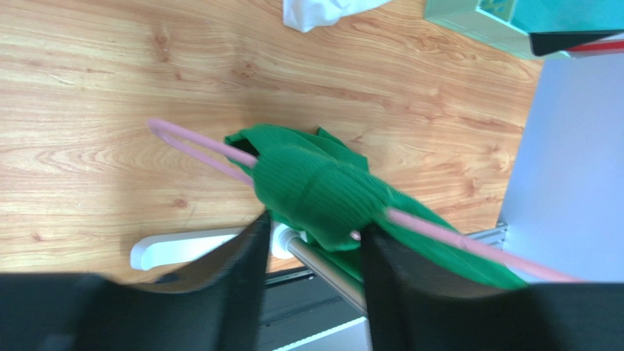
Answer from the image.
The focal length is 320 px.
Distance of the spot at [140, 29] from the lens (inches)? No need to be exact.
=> About 12 in
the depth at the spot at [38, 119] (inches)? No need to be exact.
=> About 11 in
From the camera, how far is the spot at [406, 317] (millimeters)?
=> About 68 mm
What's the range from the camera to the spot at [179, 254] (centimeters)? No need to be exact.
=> About 36 cm
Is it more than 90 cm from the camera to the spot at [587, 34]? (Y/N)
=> N
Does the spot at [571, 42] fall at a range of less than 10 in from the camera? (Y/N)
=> N
